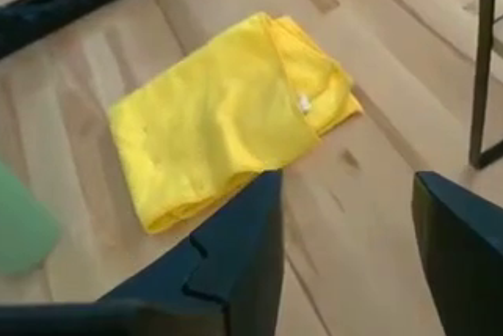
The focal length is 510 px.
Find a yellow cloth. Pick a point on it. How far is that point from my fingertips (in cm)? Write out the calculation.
Where the fingertips would meet: at (362, 192), depth ~ 10.9 cm
Yellow cloth: at (232, 113), depth ~ 46.3 cm
Forward = object depth - fingertip depth = 46.3 - 10.9 = 35.4 cm
Right of the fingertips ~ -8.3 cm
Down from the fingertips ~ -1.1 cm
Distance = sqrt(forward**2 + right**2 + down**2) = sqrt(35.4**2 + (-8.3)**2 + (-1.1)**2) = 36.4 cm
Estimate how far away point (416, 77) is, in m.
0.463
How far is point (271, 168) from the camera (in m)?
0.424
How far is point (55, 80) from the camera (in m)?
0.570
